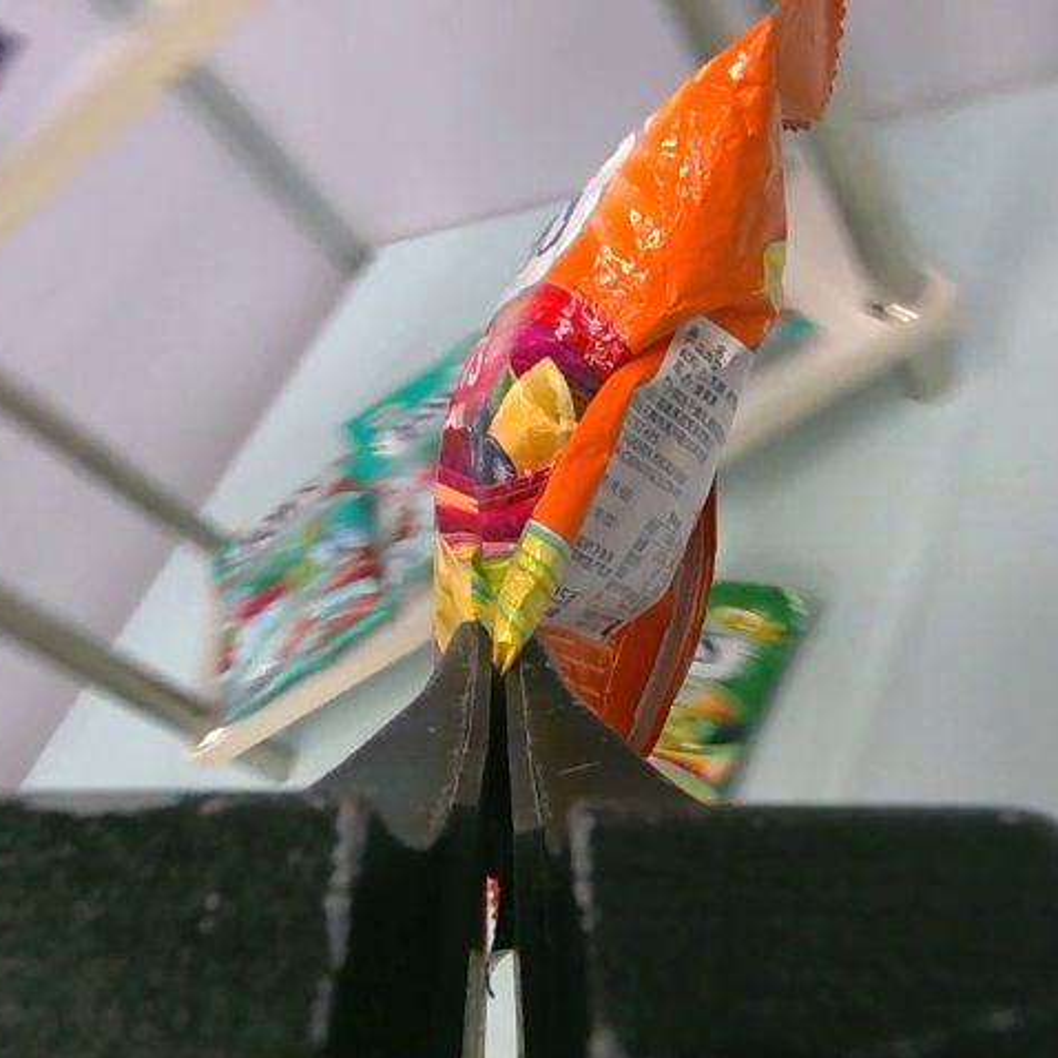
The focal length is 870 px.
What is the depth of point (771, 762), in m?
0.39
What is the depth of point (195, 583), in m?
0.80
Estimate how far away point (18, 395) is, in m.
0.54
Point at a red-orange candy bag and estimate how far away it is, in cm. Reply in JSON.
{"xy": [594, 403], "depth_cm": 12.8}
